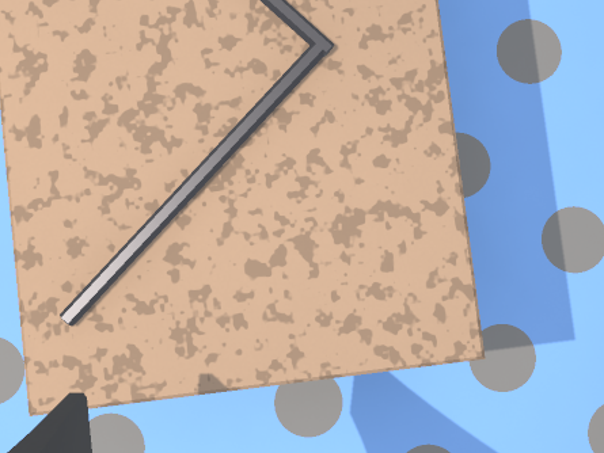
From the viewpoint of this photo, the box @ (170,77) is 210 mm away.
The depth of the hex key @ (224,145) is 205 mm.
The spot at pixel (8,164) appears at a camera distance of 209 mm.
The 3D distance between the box @ (170,77) and the spot at pixel (364,60) comes to 43 mm.
The vector from the hex key @ (224,145) to the spot at pixel (8,338) has a length of 135 mm.
Of the two, the spot at pixel (140,370) and the spot at pixel (8,338), the farther is the spot at pixel (8,338).
